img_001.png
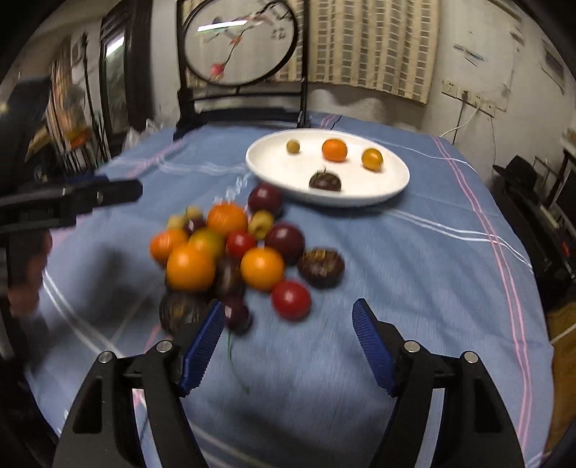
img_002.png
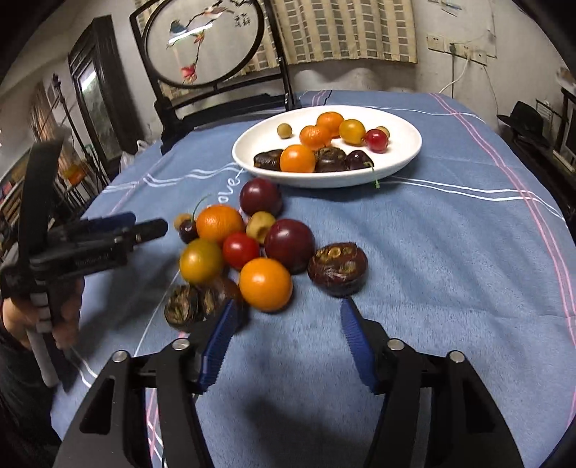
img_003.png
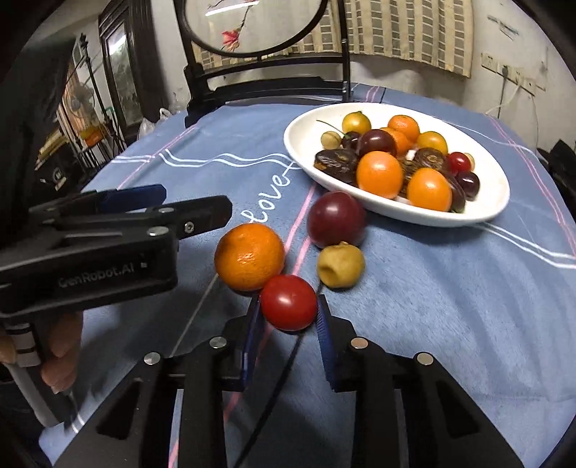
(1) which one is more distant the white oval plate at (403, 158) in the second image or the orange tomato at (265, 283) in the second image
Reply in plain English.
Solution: Looks like the white oval plate.
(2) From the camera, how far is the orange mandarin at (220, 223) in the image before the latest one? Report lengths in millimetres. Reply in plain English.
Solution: It's 178 mm away.
